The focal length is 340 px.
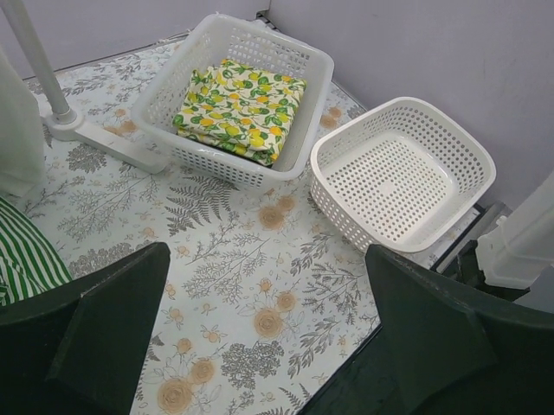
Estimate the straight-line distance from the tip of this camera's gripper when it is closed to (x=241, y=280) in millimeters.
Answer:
361

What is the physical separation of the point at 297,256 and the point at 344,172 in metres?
0.210

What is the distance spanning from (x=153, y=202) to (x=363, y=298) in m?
0.362

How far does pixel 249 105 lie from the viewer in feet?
2.032

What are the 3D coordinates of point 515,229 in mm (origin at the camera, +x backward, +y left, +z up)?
(-369, -270, -21)

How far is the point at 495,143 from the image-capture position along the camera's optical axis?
25.65 inches

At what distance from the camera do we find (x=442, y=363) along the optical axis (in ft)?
0.275

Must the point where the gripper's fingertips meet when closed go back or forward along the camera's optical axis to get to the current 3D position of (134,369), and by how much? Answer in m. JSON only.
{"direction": "back", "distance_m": 0.036}

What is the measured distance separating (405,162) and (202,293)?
0.490 metres

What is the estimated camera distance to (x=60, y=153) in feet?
1.783

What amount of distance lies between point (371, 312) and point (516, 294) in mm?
189

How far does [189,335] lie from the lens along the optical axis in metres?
0.445

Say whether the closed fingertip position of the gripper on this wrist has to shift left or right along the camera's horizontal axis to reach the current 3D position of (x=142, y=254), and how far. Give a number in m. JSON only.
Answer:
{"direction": "left", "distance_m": 0.046}

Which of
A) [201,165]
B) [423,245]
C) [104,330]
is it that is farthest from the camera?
[201,165]

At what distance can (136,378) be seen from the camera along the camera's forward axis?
116mm

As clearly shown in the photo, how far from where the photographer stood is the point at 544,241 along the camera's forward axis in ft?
1.136

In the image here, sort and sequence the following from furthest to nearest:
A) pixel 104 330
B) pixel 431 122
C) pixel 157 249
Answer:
pixel 431 122 → pixel 157 249 → pixel 104 330

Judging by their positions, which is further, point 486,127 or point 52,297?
point 486,127

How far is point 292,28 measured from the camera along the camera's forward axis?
34.78 inches

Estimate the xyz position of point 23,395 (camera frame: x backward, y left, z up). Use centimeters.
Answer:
(-6.6, 4.8, -3.6)

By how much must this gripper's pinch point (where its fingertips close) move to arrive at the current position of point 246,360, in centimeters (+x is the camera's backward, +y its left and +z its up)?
(-29.4, 3.0, -17.8)

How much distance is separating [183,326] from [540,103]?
26.61 inches

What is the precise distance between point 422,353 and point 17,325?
0.097 m

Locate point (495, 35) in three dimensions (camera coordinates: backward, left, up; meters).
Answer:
(-0.572, -0.384, 0.298)

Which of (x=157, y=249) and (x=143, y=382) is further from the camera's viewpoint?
(x=143, y=382)

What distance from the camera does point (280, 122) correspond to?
1.938ft

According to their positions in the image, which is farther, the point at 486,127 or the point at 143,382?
the point at 486,127
